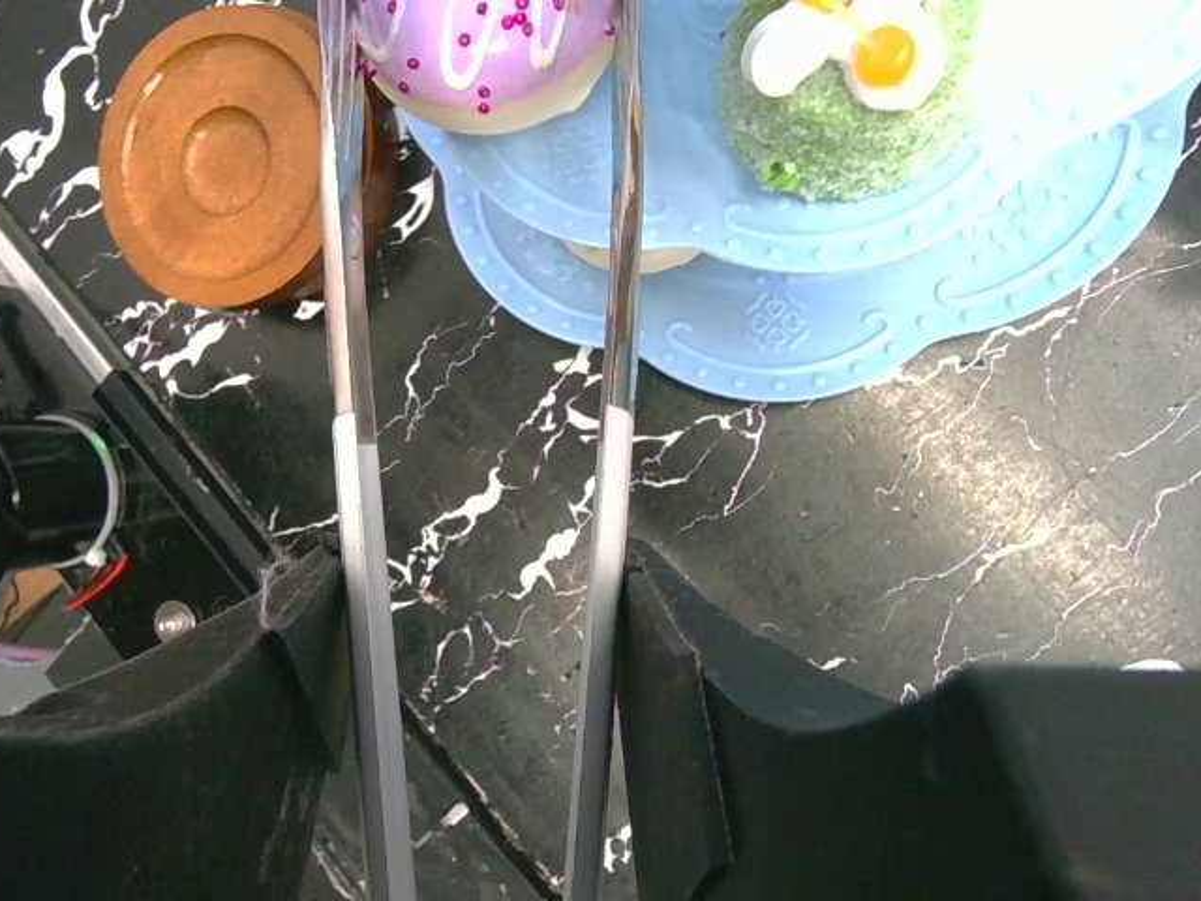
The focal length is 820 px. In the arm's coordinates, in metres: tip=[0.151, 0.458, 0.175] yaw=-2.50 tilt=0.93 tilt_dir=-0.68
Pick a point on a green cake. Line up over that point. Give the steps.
Green cake: pixel (828, 149)
Going straight down, the gripper lands at: (632, 511)
Gap right in the image ≈ 0.062 m
Gap up in the image ≈ 0.081 m
Image right, in the arm's axes = (cos(yaw), sin(yaw)) = (cos(-2.50), sin(-2.50)) = (-0.801, -0.598)
Image up, in the arm's axes = (-sin(yaw), cos(yaw)) = (0.598, -0.801)
Move = gap right × image right + gap up × image up = 0.062 × (-0.801, -0.598) + 0.081 × (0.598, -0.801) = (-0.001, -0.102) m
Target = tip + move = (0.151, 0.458) + (-0.001, -0.102) = (0.150, 0.356) m
Length of the move = √((-0.001)² + (-0.102)²) = 0.102 m
Lined up before moving (within 0.02 m)? 0.102 ≥ 0.02, so no
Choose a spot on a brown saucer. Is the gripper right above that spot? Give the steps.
Brown saucer: pixel (209, 130)
Going straight down, the gripper lands at: (632, 511)
Gap right in the image ≈ -0.152 m
Gap up in the image ≈ 0.144 m
Image right, in the arm's axes = (cos(yaw), sin(yaw)) = (cos(-2.50), sin(-2.50)) = (-0.801, -0.598)
Image up, in the arm's axes = (-sin(yaw), cos(yaw)) = (0.598, -0.801)
Move = gap right × image right + gap up × image up = -0.152 × (-0.801, -0.598) + 0.144 × (0.598, -0.801) = (0.208, -0.024) m
Target = tip + move = (0.151, 0.458) + (0.208, -0.024) = (0.359, 0.434) m
Length of the move = √(0.208² + (-0.024)²) = 0.209 m
Lined up (within 0.02 m)? 0.209 ≥ 0.02, so no
